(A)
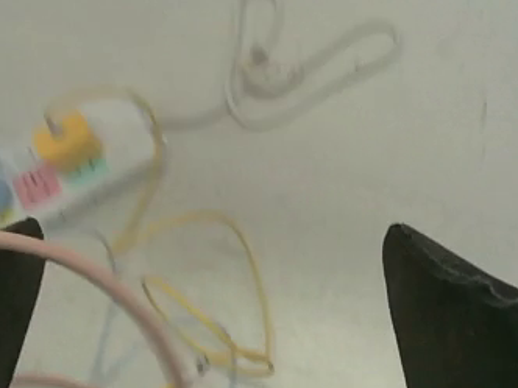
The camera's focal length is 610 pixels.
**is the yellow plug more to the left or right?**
Left

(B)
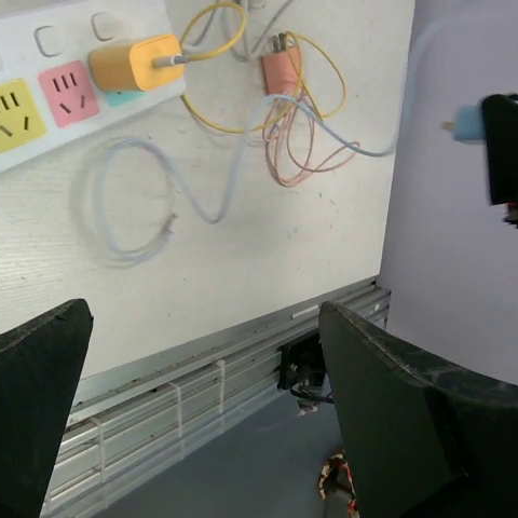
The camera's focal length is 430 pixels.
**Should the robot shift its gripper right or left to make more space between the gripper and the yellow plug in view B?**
Right

